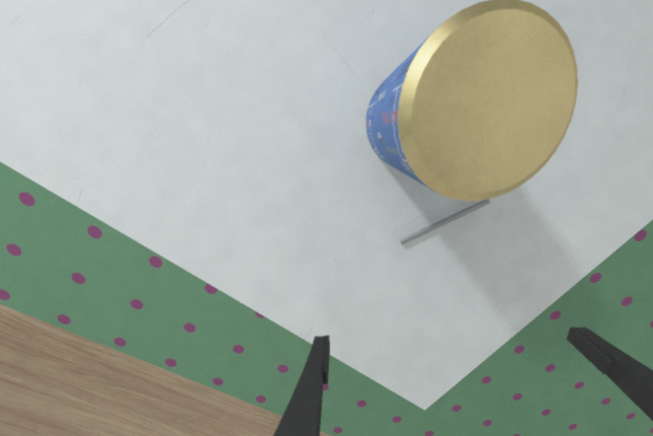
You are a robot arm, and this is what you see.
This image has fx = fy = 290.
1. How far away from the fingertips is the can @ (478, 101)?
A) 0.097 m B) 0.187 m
A) 0.097 m
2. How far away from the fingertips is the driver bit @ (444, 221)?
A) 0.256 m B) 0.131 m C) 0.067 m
B) 0.131 m
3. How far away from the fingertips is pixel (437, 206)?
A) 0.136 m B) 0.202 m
A) 0.136 m
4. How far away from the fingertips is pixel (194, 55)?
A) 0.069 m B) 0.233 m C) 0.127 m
B) 0.233 m
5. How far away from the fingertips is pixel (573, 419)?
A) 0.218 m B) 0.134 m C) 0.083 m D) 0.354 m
D) 0.354 m
